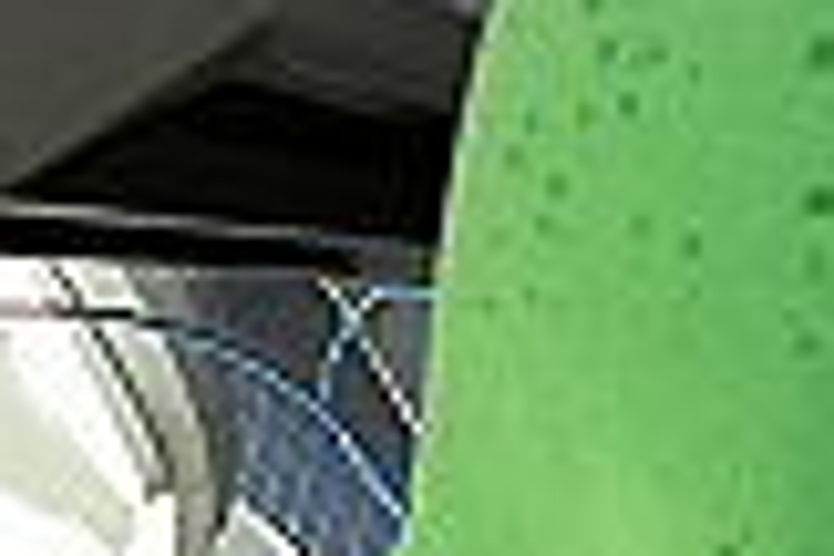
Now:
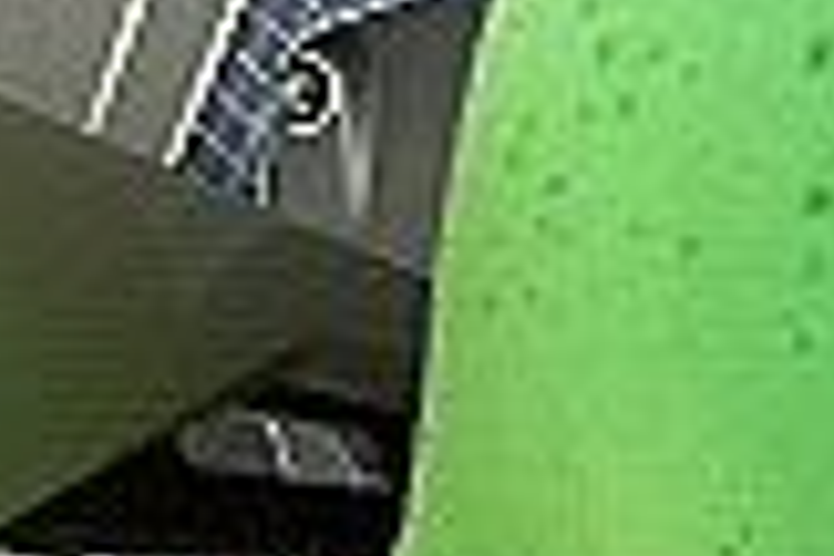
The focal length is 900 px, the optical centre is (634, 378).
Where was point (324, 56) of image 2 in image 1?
out of view
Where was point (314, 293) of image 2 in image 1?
out of view
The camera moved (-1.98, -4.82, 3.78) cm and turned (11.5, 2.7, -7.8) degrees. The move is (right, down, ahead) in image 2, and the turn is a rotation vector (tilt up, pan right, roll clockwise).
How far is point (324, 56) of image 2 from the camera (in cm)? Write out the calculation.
In image 1: out of view, so can't triangulate
Depth ≈ 59.4 cm
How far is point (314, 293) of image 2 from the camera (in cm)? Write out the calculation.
In image 1: out of view, so can't triangulate
Depth ≈ 19.9 cm
